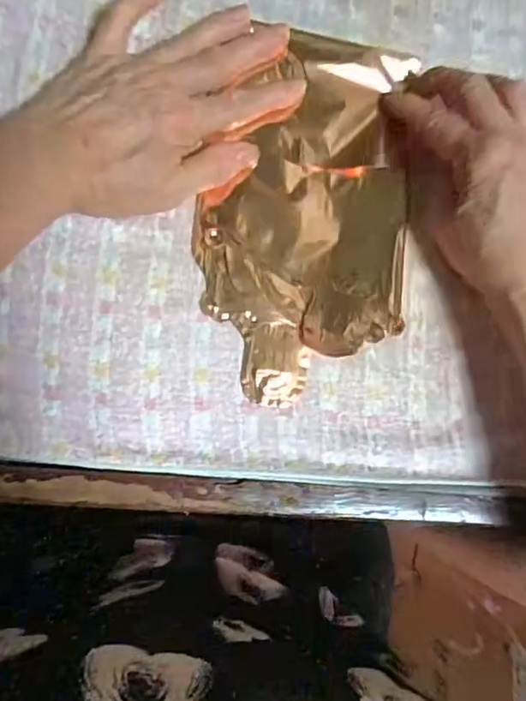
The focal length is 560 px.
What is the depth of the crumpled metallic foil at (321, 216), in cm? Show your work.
Opposite edges: (306, 31), (282, 405)
Real span: about 24.4 cm
Span in the image = sqrt((306 - 282)^2 + (405 - 31)^2) = 375 px
Distance = focal length * real span / span in the image = 560 * 24.4 / 375 = 36.4 cm
